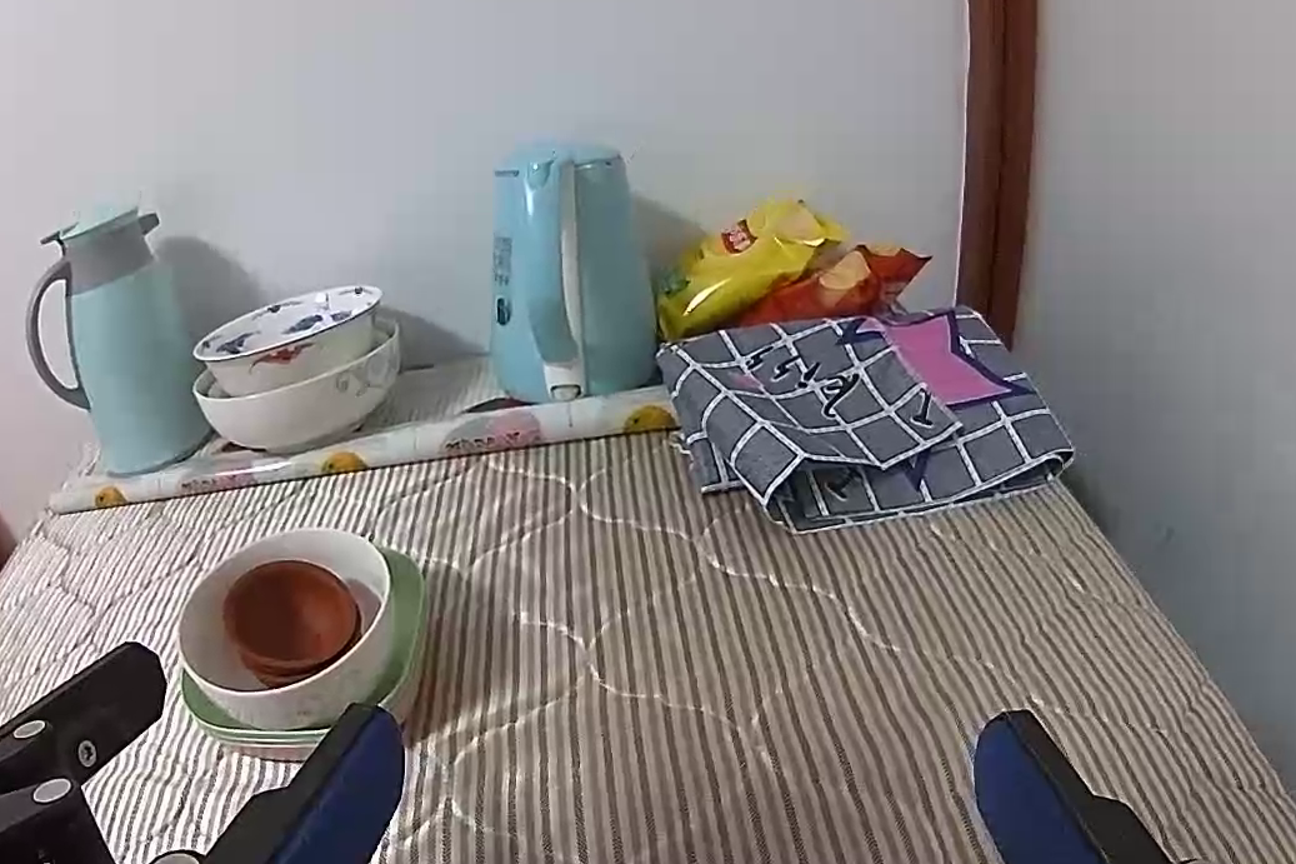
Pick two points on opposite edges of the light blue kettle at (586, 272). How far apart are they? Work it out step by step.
Physical size ≈ 12.8 cm
Edge pixels: (493, 272), (648, 272)
Size in the image = 648 - 493 = 155 px
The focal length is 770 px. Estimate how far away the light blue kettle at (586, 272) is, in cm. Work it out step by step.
Distance from the camera = focal length · physical size / size in the image = 770 · 12.8 / 155 = 63.6 cm
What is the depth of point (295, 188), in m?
0.627
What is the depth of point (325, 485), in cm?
57.5
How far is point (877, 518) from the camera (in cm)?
50.9
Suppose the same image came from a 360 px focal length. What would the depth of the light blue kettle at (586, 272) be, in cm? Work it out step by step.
Distance from the camera = focal length · physical size / size in the image = 360 · 12.8 / 155 = 29.7 cm
